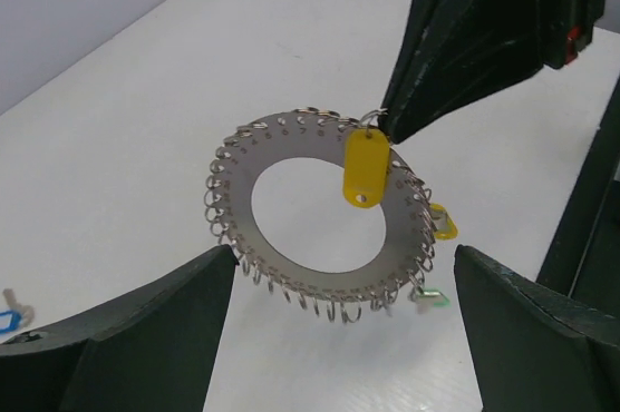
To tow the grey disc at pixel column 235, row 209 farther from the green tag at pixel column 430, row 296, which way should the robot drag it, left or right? left
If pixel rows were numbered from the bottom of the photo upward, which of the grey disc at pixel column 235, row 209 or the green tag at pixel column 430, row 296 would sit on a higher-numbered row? the grey disc
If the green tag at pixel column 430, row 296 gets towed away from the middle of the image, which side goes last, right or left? left
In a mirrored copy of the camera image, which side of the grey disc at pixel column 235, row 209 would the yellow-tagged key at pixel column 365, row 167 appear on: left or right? left
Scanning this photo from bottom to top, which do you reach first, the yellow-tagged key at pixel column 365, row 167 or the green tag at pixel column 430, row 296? the green tag
